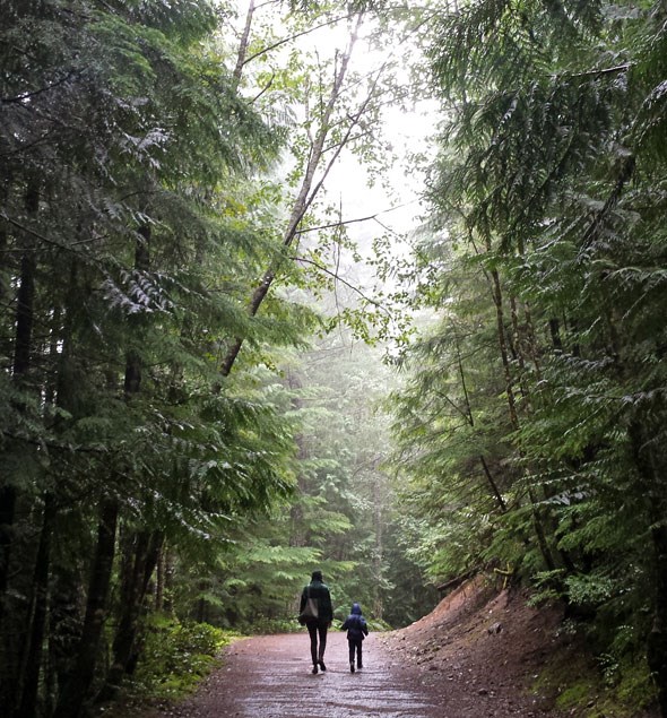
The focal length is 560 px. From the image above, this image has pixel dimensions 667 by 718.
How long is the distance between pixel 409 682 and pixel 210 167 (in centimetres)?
859

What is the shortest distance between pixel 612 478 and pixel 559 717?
2926 millimetres

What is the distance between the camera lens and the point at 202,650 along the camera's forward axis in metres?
12.4

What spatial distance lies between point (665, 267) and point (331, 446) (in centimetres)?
2466

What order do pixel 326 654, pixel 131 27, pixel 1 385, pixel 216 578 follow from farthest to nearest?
pixel 216 578 > pixel 326 654 > pixel 131 27 > pixel 1 385

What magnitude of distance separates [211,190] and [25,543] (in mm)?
5714

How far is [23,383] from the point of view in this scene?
5.11m

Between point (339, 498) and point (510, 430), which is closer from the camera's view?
point (510, 430)

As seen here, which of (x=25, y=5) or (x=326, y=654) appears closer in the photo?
(x=25, y=5)

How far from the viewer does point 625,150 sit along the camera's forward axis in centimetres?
342

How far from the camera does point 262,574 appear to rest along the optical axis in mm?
20766

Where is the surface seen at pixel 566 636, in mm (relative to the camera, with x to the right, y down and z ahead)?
(3435, 4075, 8219)

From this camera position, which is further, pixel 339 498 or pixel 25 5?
pixel 339 498

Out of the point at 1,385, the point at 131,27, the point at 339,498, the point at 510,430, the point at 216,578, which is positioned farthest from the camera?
the point at 339,498

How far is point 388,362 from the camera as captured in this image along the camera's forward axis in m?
11.1

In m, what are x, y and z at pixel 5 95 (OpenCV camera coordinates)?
(-2.95, -2.37, 5.02)

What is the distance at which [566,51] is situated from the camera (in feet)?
16.1

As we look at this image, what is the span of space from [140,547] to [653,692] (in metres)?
6.40

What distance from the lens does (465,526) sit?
11.4 meters

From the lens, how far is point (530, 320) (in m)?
8.70

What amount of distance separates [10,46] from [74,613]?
6.84 meters

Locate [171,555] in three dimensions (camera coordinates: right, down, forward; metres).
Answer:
(-4.12, 5.00, 14.20)

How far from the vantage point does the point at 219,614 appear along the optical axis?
70.7 ft
